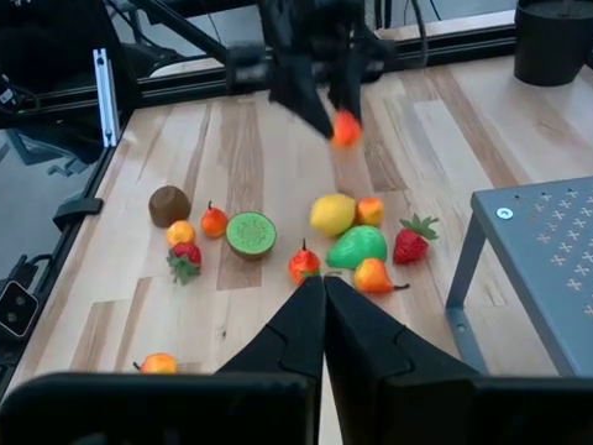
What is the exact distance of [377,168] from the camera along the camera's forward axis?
0.50m

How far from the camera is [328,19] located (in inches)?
14.64

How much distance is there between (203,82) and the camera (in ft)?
2.30

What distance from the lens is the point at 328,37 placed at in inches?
15.10

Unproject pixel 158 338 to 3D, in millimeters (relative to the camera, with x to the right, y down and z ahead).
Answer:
(-128, 108, 369)

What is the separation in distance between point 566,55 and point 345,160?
33.4 centimetres

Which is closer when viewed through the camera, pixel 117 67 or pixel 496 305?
pixel 496 305

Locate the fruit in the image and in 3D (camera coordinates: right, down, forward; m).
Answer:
[346, 129], at (0.047, -0.088, 0.382)

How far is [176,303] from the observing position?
39.3 centimetres

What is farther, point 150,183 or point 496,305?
point 150,183

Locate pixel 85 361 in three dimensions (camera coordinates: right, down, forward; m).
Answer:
(-0.193, 0.127, 0.359)

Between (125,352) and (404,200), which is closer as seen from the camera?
(125,352)

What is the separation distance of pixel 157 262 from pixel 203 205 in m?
0.10

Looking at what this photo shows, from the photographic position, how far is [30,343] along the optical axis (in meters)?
0.38

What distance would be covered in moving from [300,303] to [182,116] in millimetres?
631

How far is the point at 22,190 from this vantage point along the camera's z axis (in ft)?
6.39

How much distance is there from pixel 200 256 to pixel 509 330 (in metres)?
0.29

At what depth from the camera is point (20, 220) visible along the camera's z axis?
70.18 inches
